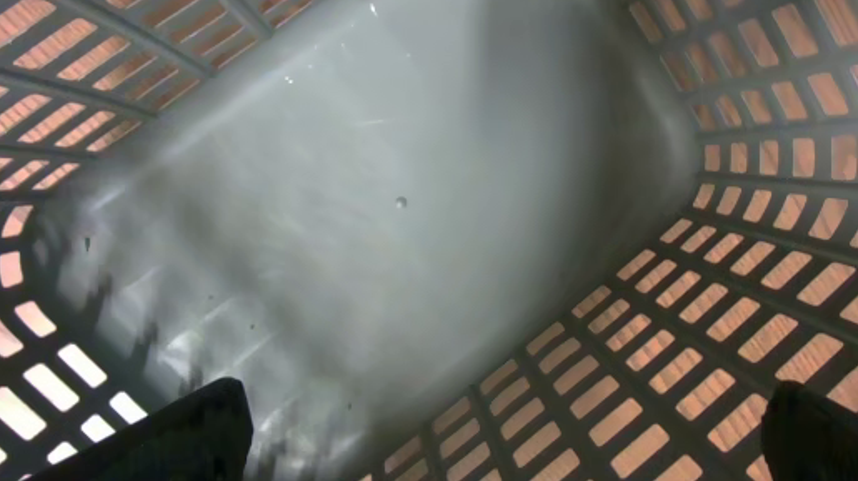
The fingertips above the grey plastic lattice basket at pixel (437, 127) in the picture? no
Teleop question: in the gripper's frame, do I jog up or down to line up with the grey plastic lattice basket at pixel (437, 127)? down
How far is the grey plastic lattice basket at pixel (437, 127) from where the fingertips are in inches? 9.9 in
